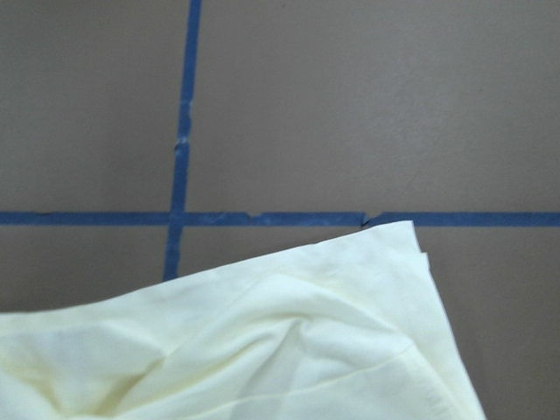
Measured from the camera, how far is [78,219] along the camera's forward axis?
0.275 metres

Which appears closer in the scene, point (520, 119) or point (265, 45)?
point (520, 119)

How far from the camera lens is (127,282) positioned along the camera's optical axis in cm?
25.8

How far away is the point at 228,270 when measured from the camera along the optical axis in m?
0.247

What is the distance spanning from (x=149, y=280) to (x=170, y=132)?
10.8cm

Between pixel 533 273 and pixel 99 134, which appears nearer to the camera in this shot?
pixel 533 273

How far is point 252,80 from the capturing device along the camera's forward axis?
0.308 metres

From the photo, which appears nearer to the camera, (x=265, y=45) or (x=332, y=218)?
(x=332, y=218)

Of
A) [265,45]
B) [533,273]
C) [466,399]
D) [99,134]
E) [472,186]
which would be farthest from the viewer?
[265,45]

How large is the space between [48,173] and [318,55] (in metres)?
0.217

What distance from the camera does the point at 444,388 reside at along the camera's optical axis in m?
0.219

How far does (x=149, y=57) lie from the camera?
0.321 metres

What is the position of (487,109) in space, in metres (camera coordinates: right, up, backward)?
(0.148, 0.071, -0.289)

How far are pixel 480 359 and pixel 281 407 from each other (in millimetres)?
117

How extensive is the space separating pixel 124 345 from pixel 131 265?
0.052 metres

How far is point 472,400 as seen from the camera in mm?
219

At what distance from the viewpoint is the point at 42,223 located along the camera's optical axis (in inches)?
10.85

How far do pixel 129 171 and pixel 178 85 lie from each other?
0.256 feet

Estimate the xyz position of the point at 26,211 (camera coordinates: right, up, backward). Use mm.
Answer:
(-176, -2, -279)

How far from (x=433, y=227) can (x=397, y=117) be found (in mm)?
84

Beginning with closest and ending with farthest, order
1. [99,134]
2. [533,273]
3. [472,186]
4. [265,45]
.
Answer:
[533,273] → [472,186] → [99,134] → [265,45]

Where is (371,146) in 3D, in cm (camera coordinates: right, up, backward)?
(6.3, 4.4, -28.3)

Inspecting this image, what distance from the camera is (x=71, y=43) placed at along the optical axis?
330mm
